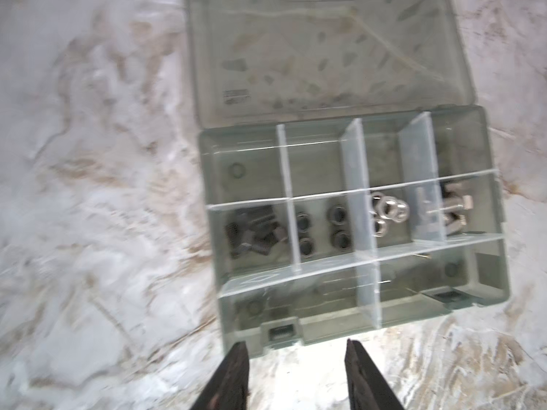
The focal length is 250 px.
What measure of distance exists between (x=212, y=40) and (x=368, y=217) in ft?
0.806

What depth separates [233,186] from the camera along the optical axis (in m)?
0.277

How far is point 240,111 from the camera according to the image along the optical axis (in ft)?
0.934

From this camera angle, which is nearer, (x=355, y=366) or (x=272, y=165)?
(x=355, y=366)

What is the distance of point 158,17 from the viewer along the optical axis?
289 millimetres

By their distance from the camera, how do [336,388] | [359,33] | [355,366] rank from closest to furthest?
[355,366]
[336,388]
[359,33]

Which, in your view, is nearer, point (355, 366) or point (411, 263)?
point (355, 366)

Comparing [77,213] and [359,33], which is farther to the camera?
[359,33]

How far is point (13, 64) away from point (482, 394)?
623 millimetres

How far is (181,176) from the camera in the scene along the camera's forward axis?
279 mm

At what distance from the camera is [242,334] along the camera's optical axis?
26.4 cm

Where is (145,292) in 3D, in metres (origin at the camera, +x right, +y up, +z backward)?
(-0.132, -0.085, -0.270)

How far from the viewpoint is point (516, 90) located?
0.981ft

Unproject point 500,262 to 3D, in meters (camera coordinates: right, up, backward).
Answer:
(0.243, -0.058, -0.238)

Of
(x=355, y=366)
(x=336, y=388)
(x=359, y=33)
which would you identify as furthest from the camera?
(x=359, y=33)

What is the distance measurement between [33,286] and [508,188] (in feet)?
1.797

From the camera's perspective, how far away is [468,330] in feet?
0.909

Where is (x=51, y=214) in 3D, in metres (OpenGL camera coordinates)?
(-0.220, -0.009, -0.273)

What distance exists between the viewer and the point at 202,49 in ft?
0.944

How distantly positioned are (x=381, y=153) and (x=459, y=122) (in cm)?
9.7

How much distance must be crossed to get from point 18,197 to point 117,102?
128mm

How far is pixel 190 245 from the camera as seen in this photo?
0.274 m

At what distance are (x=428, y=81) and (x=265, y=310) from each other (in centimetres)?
32.4
